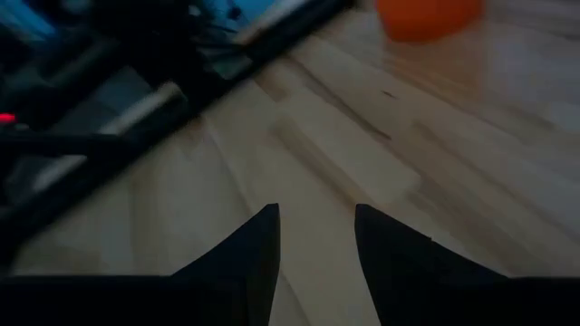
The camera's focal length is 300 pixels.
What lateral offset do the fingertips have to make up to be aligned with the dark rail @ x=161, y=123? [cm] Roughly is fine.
Left: 20 centimeters.
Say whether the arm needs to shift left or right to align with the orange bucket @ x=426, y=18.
Right.
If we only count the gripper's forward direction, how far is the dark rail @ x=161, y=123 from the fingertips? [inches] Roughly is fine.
Approx. 13 inches.
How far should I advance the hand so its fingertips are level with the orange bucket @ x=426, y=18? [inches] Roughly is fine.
Approx. 10 inches.
